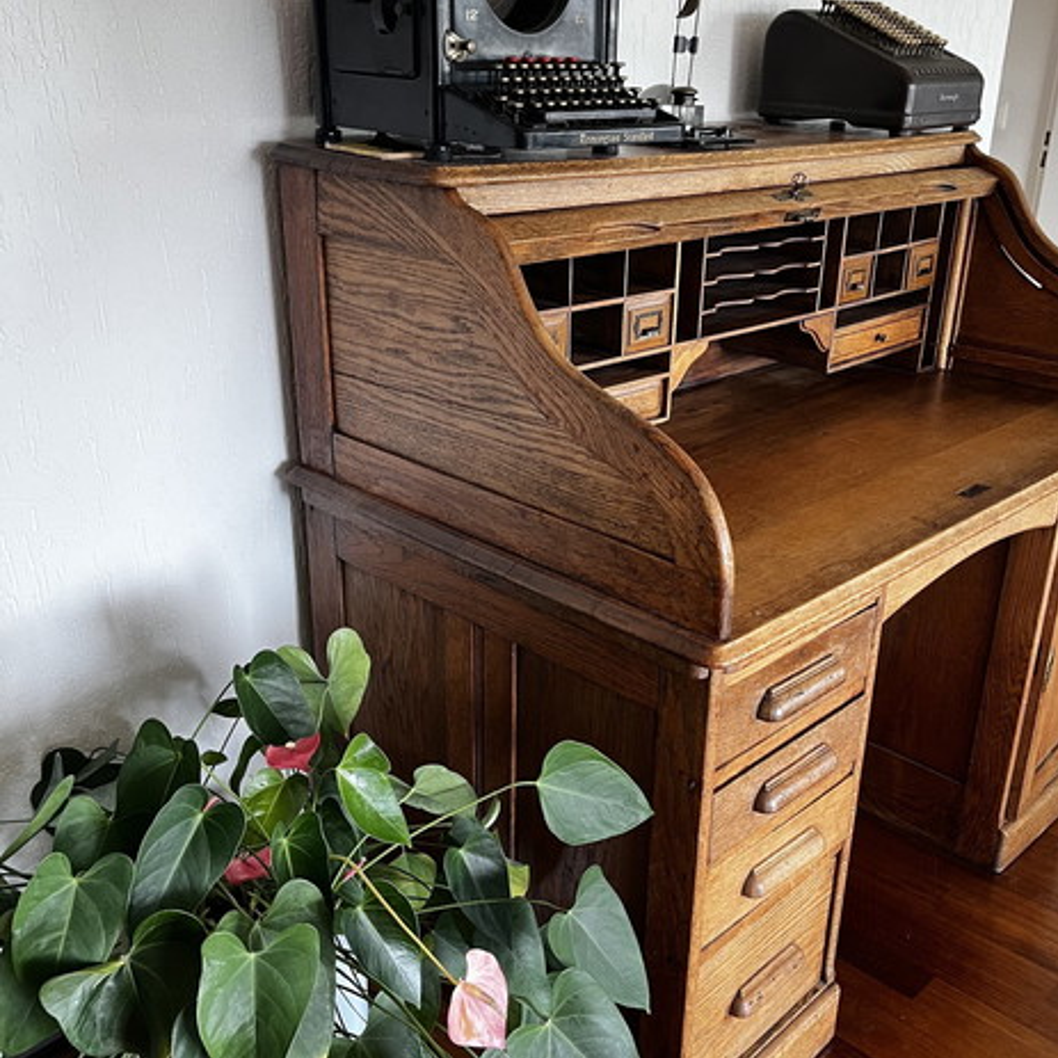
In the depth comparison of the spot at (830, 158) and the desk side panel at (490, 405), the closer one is the desk side panel at (490, 405).
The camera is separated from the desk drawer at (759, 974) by 2.0 m.
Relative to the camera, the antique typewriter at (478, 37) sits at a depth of 1.9 m.
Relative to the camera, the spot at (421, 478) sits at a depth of 2.0 m.
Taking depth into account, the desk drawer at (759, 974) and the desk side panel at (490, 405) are 0.7 m apart.
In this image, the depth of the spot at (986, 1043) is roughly 2.2 m.
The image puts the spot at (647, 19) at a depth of 2.3 m.
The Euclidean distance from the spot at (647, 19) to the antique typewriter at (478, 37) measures 0.5 m.
